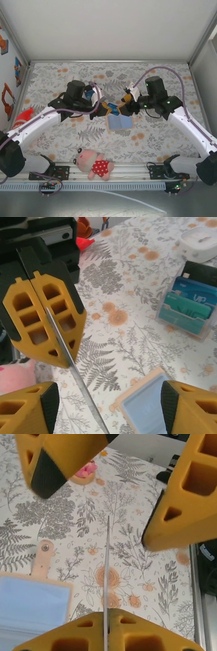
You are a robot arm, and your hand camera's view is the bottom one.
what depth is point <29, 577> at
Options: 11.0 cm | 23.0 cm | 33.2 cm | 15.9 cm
33.2 cm
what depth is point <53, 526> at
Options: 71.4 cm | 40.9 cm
40.9 cm
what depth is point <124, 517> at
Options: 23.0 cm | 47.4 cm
47.4 cm
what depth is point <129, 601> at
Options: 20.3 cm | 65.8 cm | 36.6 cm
36.6 cm
